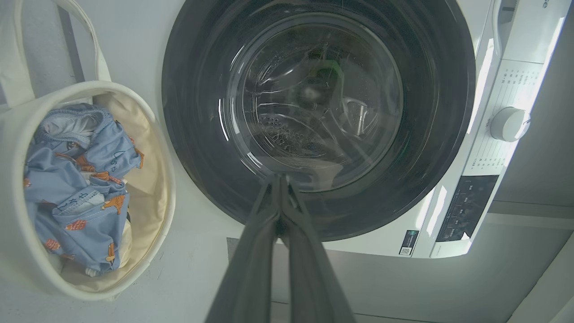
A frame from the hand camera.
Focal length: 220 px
Prompt: What's the straight distance from pixel <442, 106> over to pixel <373, 203>, in metres? Round it. Number only.
Response: 0.19

Prompt: Depth comparison between pixel <373, 203> and pixel <442, 106>: which is farther?
Response: pixel <373, 203>

Prompt: If I'm looking through this camera, how far away is pixel <92, 267>, in metres? Round it. Number only.
Response: 0.28

Prompt: Is it the case that pixel <474, 16> lies farther from the camera than pixel <391, 181>? Reply YES or NO.
Response: NO

Prompt: What depth does the camera see pixel <431, 98> at, in metres? Round it. Number only.
Response: 0.31

Prompt: How far is pixel <478, 93> from where the picture was taken, in metres? Round it. Number only.
Response: 0.31

Prompt: How far would I have to move to get from pixel <474, 16> to pixel <92, 267> in a straight line, in metres? Round it. Number only.
Response: 0.60

